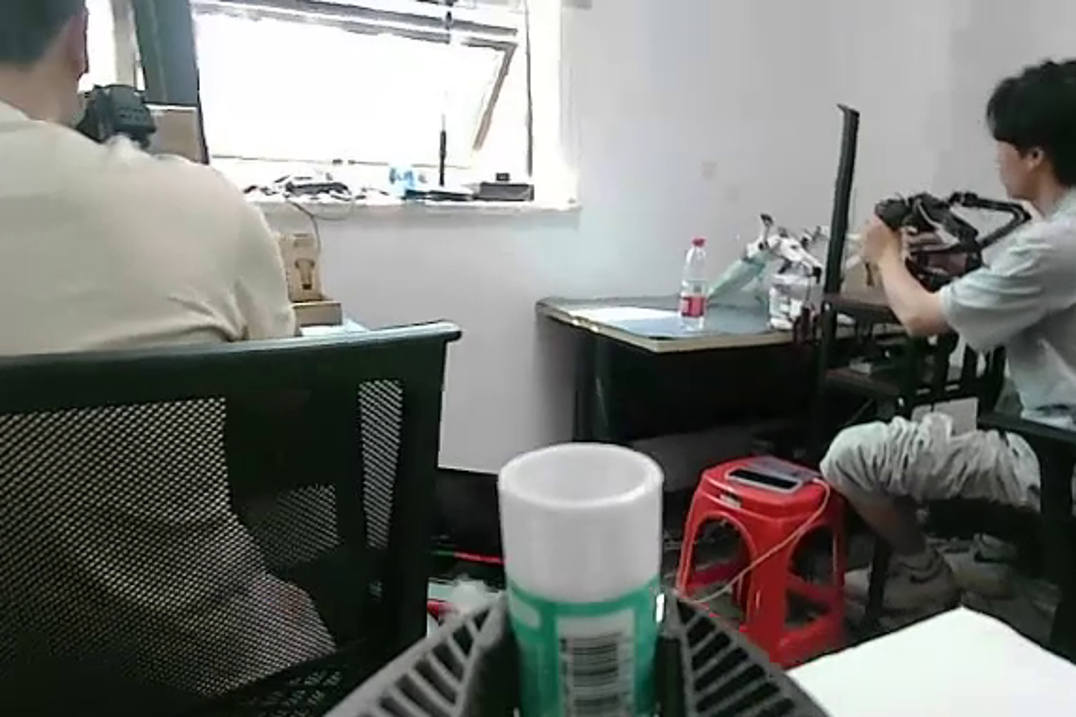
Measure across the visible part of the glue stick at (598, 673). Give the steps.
Real span ~ 1.8 cm
Edges: (522, 673), (653, 673)
Span in pixels = 653 - 522 = 131 px
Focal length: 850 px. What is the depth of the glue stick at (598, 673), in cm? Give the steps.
Depth = focal length * real span / span in pixels = 850 * 1.8 / 131 = 11.7 cm
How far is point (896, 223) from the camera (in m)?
1.92
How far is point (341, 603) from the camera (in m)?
0.66
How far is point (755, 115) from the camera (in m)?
2.70
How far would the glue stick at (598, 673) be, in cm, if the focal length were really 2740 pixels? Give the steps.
Depth = focal length * real span / span in pixels = 2740 * 1.8 / 131 = 37.6 cm
